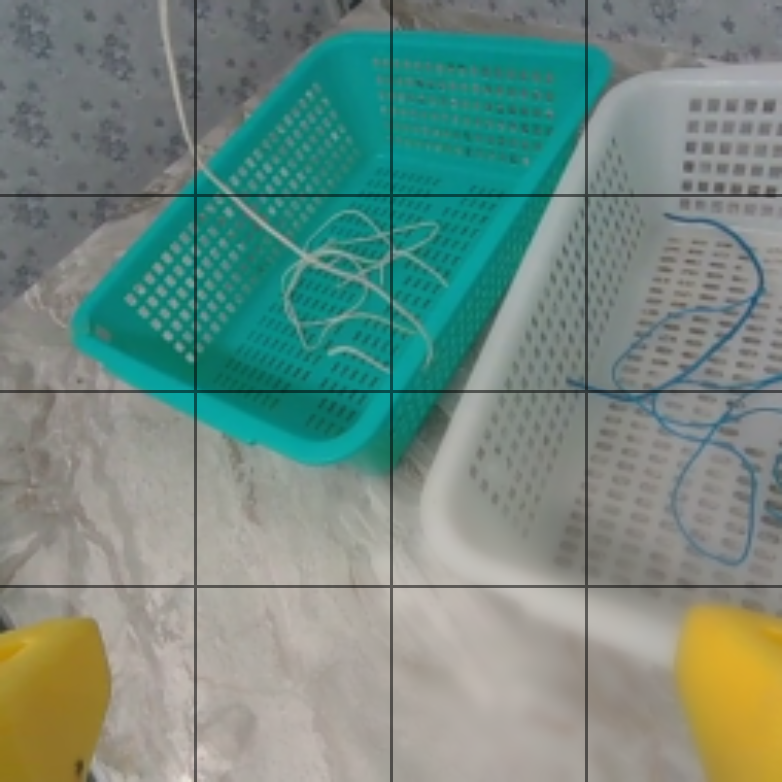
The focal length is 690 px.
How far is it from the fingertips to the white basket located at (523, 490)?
The gap is 29.4 cm.

